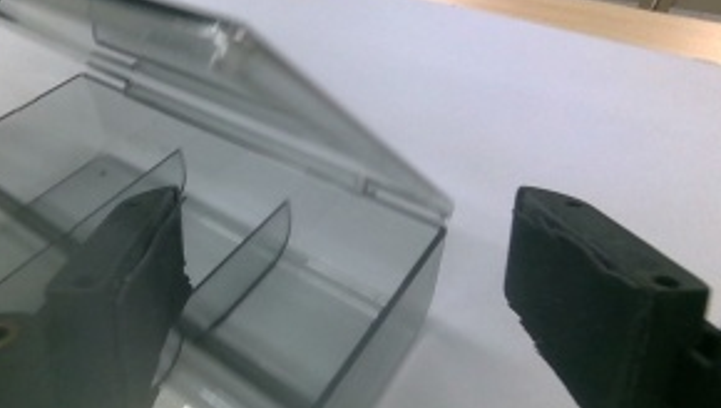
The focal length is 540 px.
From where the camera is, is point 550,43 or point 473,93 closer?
point 473,93

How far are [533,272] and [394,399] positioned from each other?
10.0 cm

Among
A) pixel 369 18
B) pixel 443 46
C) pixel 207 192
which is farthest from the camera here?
pixel 369 18

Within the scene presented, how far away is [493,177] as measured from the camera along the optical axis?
0.821ft

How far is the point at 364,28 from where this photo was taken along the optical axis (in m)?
0.354

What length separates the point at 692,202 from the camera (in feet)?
0.788

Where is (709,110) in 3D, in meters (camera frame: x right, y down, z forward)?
(0.172, -0.047, 0.288)

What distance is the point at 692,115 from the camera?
0.285 m

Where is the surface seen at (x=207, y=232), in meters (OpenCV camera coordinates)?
(-0.064, 0.012, 0.221)

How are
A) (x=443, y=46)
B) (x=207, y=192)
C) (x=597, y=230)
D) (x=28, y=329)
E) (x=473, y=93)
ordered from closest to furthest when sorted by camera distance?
(x=28, y=329) → (x=597, y=230) → (x=207, y=192) → (x=473, y=93) → (x=443, y=46)

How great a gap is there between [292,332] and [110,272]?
0.126 m

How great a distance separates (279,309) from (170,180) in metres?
0.076

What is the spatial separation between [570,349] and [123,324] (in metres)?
0.063

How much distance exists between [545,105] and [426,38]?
0.093 metres

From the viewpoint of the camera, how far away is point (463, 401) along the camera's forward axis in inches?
6.87

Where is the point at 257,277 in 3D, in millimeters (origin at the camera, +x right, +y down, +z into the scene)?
(-39, 28, 201)

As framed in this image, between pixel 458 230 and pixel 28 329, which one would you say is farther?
pixel 458 230

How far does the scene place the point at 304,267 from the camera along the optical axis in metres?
0.209

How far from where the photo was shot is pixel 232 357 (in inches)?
7.04

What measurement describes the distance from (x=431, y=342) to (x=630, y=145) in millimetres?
148

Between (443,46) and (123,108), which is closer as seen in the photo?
(123,108)

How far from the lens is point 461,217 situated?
0.762 ft

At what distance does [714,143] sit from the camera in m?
0.269
